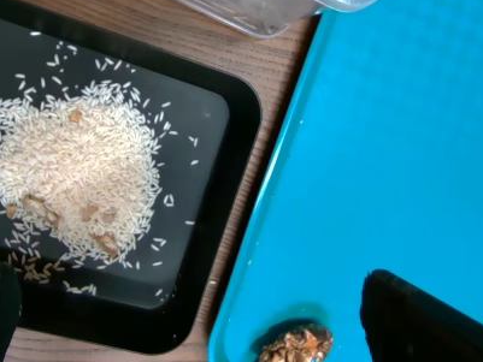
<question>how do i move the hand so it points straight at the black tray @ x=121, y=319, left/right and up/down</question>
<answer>2 in left; 6 in down.</answer>
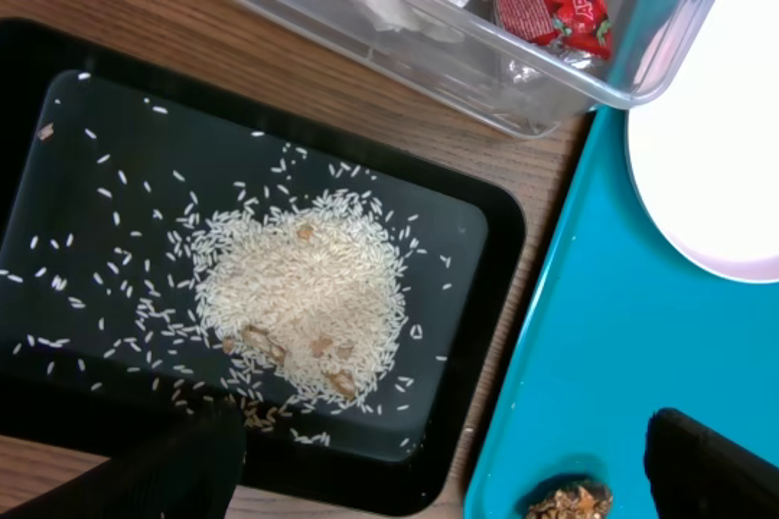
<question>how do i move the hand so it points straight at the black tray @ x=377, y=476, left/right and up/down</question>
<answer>2 in left; 6 in down.</answer>
